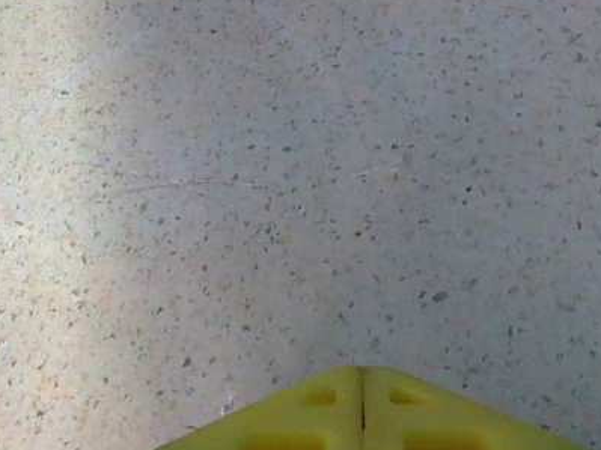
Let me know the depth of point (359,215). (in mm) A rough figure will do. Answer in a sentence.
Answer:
The depth of point (359,215) is 232mm.
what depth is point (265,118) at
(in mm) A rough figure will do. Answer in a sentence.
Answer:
The distance from the camera to point (265,118) comes out to 270mm.
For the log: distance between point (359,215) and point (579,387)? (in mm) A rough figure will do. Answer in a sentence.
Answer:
distance from point (359,215) to point (579,387) is roughly 99mm
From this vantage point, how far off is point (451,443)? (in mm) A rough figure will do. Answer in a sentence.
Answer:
The camera is separated from point (451,443) by 72mm.
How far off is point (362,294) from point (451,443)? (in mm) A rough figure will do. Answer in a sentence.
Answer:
The distance from point (451,443) to point (362,294) is 149mm.
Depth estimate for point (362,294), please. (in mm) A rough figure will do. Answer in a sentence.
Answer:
From where the picture was taken, point (362,294) is about 221mm away.
